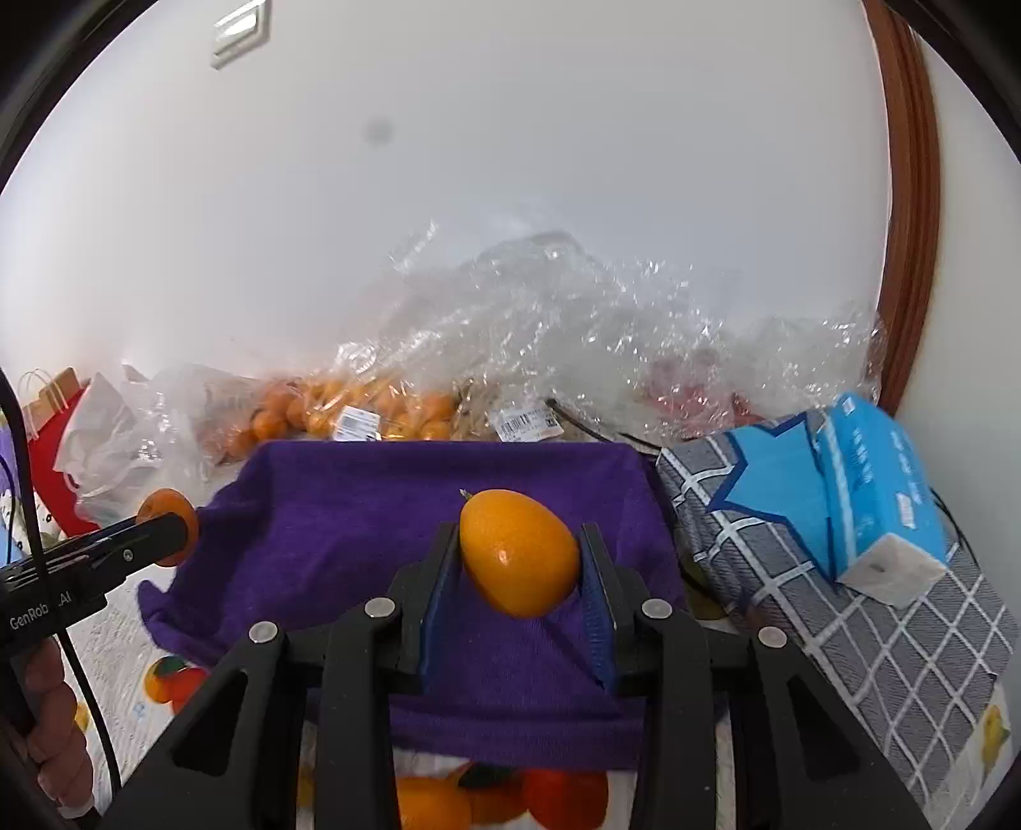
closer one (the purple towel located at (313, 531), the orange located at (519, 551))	the orange
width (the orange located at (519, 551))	2.9 centimetres
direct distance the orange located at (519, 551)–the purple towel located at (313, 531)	24.3 centimetres
